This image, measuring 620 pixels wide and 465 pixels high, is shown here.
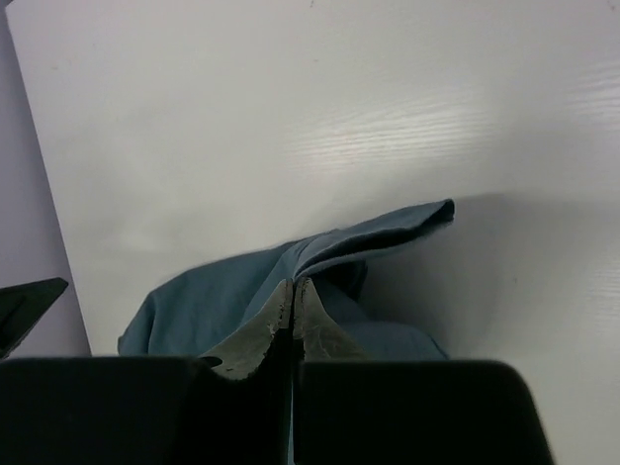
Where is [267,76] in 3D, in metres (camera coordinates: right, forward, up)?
(-0.045, 0.411, 0.164)

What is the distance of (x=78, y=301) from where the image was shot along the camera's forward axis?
796 mm

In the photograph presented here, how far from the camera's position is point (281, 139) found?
1.377 feet

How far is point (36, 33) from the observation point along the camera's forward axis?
2.125 ft

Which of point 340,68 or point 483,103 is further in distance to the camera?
point 340,68

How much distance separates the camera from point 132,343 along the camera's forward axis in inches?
23.79

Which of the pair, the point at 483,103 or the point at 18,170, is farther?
the point at 18,170

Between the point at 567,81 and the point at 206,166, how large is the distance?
15.11 inches

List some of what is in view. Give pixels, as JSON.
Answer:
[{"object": "cloth", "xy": [379, 233]}]

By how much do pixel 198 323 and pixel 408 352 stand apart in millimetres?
312

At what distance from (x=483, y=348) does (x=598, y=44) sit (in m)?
0.248

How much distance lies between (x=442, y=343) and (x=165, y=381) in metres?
0.372

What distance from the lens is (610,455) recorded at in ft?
1.000

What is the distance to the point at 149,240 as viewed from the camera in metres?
0.603

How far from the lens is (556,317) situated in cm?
30.6

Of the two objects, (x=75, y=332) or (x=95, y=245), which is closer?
(x=95, y=245)

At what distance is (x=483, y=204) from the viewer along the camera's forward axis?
31.9cm

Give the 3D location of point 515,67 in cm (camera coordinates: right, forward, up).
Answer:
(15.1, 28.5, 12.1)
